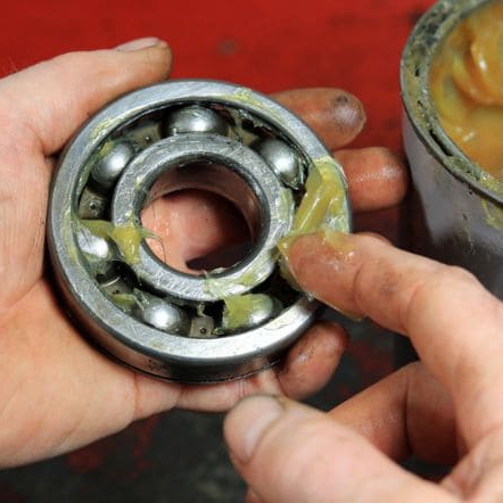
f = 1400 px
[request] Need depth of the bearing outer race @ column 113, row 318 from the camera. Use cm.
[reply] 35.9 cm
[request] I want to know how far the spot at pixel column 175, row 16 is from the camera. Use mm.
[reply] 505 mm
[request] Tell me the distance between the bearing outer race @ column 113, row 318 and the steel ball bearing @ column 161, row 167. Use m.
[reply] 0.045 m
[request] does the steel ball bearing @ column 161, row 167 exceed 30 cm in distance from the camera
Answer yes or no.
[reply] yes
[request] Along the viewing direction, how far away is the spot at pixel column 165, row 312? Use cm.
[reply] 36.6 cm
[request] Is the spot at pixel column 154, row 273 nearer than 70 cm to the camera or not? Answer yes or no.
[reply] yes
